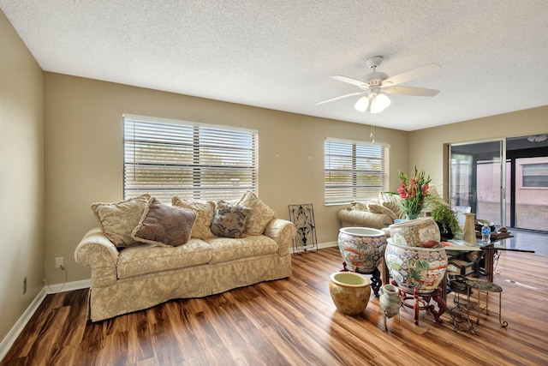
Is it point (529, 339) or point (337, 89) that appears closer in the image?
point (529, 339)

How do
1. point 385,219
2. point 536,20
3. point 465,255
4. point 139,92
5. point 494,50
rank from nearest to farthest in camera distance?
1. point 536,20
2. point 494,50
3. point 465,255
4. point 139,92
5. point 385,219

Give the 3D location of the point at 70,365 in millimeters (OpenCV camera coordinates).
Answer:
(-1367, 1226, 1739)

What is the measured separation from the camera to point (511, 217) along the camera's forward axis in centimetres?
595

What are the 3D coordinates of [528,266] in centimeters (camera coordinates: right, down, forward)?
(362, 118, 368)

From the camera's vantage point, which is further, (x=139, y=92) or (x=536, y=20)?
(x=139, y=92)

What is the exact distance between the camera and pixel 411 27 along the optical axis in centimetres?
201

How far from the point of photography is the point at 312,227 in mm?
4719

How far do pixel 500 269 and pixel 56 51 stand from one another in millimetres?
5817

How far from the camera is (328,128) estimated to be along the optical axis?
16.5 feet

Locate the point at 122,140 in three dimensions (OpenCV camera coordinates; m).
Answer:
(-1.90, -0.54, 3.23)

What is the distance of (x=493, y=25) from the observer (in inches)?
77.7

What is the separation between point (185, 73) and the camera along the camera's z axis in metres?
2.89

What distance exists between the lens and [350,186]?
539 cm

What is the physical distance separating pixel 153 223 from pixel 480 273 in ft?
12.8

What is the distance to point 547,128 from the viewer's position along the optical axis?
411cm

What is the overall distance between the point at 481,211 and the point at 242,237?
496 centimetres

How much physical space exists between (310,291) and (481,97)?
3.62 metres

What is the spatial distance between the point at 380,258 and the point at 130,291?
95.8 inches

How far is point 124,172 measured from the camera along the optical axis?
3271 mm

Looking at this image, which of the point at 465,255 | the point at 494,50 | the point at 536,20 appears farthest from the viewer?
the point at 465,255

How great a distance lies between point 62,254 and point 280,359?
2724 mm

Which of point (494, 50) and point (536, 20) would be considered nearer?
point (536, 20)
